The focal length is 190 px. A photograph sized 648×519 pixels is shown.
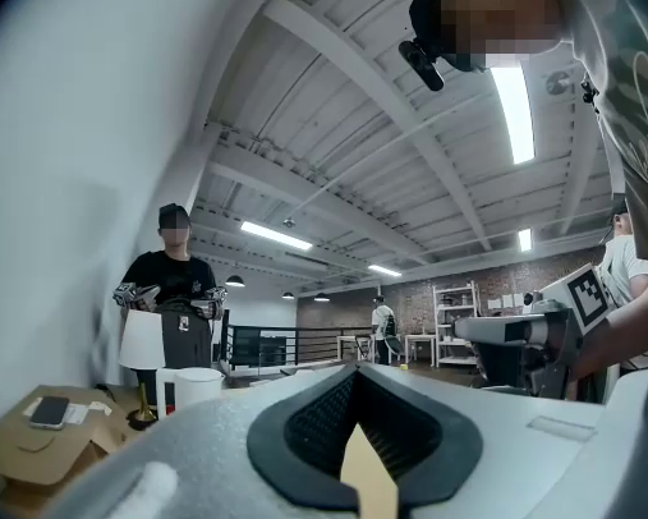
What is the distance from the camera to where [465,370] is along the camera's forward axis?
305.1 cm

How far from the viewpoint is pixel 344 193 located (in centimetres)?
293.6

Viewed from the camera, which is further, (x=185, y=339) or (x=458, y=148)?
(x=458, y=148)

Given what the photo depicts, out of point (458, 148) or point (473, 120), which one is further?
point (458, 148)

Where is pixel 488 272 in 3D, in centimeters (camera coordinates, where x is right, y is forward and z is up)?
(401.3, 370.6, -27.5)

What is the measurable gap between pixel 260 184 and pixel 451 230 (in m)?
3.712

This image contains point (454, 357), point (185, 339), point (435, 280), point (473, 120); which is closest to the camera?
point (185, 339)

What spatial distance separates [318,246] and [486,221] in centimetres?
384.4

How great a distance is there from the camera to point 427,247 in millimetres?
4385

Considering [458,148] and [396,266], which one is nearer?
[458,148]

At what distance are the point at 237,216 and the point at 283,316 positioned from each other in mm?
3140

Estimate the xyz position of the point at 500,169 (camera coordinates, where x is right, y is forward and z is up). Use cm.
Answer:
(223.9, 179.0, 124.6)

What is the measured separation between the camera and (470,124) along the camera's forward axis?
1.421 metres

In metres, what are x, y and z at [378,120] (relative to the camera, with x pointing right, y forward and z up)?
(0.511, 1.689, 1.421)

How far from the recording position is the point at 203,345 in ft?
2.523

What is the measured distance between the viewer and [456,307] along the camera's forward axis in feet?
12.441

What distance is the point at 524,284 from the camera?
9.822 ft

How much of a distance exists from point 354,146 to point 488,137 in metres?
1.531

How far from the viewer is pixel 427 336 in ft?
14.044

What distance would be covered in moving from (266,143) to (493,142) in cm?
259.1

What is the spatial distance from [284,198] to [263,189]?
293 millimetres

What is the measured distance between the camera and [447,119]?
57.53 inches

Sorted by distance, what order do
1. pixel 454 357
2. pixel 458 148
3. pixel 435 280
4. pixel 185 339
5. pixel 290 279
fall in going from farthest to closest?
pixel 290 279
pixel 435 280
pixel 454 357
pixel 458 148
pixel 185 339
